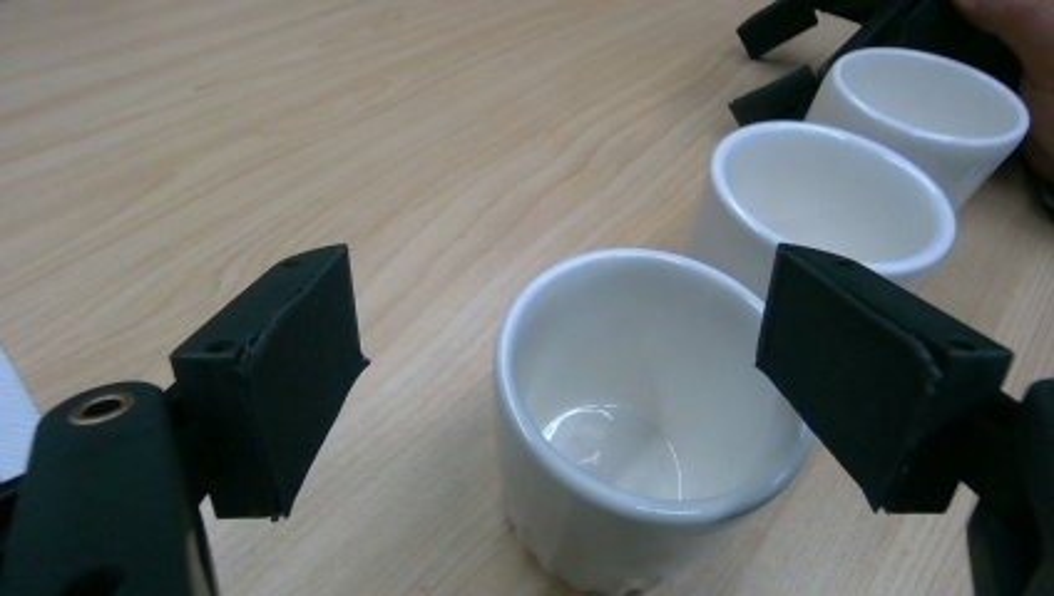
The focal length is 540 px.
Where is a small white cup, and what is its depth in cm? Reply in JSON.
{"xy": [901, 95], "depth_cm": 21.4}
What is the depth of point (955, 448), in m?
0.069
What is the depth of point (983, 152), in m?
0.182
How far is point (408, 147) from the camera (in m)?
0.264
